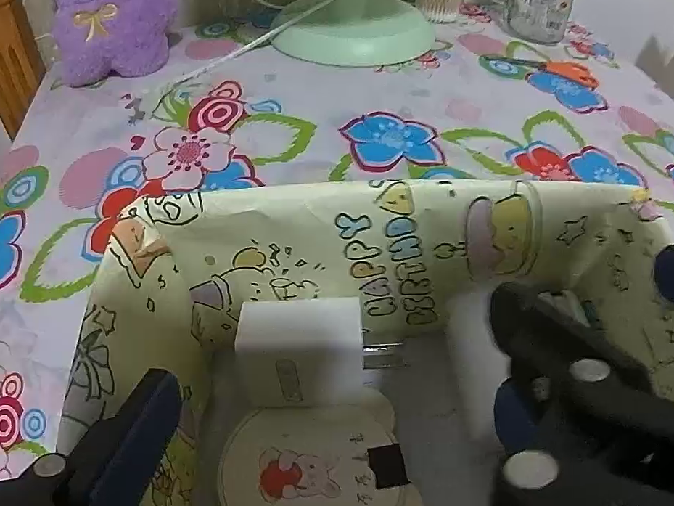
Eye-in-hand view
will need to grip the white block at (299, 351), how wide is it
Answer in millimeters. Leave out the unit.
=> 44
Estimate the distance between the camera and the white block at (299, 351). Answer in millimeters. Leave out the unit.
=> 149
